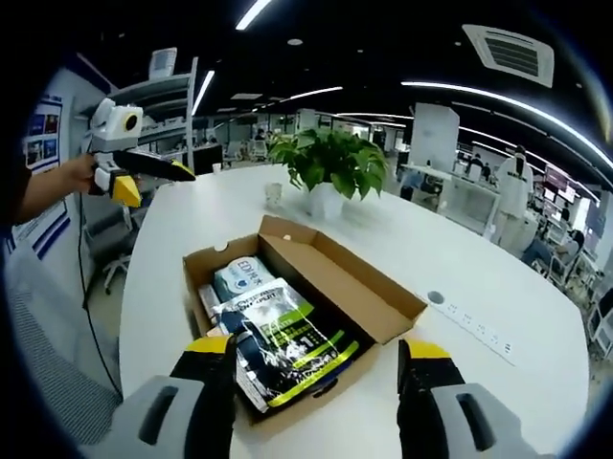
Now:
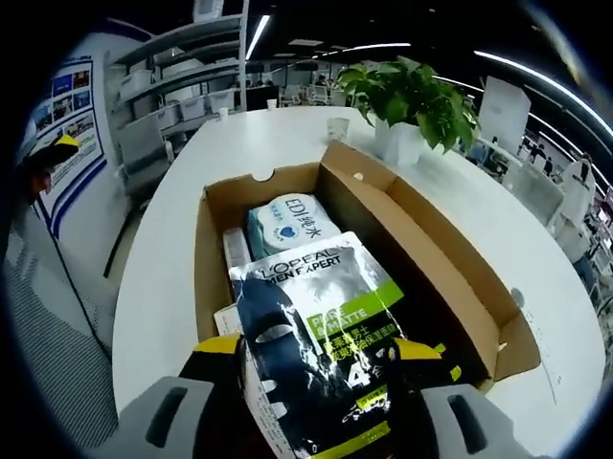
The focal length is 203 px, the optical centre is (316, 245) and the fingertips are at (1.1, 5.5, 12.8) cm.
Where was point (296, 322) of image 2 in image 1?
[253, 330]
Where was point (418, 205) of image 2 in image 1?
[334, 250]
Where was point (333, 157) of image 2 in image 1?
[267, 227]
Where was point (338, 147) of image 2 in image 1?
[270, 219]
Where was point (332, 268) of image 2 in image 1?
[271, 300]
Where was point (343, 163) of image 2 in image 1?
[274, 230]
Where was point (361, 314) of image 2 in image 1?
[289, 321]
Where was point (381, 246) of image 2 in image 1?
[300, 283]
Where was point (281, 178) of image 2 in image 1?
[233, 247]
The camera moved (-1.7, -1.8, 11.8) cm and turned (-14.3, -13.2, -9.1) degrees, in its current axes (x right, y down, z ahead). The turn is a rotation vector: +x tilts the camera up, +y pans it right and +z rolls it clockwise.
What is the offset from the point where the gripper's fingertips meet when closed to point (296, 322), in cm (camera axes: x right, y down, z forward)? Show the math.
In image 1: (253, 330)
Lens distortion: too large to triangulate
Depth ~ 12.6 cm
Right of the camera ~ -1.3 cm
Down from the camera ~ 5.1 cm
From the fingertips = (right, down, depth) - fingertips = (-1.3, 5.1, 12.6) - (1.1, 5.5, 12.8) = (-2.4, -0.4, -0.2) cm
If I closed now, would that point be between the fingertips? maybe
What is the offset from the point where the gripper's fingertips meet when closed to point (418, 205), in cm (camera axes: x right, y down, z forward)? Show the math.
In image 1: (334, 250)
Lens distortion: too large to triangulate
Depth ~ 28.8 cm
Right of the camera ~ 16.1 cm
Down from the camera ~ -6.4 cm
From the fingertips = (right, down, depth) - fingertips = (16.1, -6.4, 28.8) - (1.1, 5.5, 12.8) = (15.0, -11.9, 16.0) cm
If I closed now, would that point be between the fingertips? no
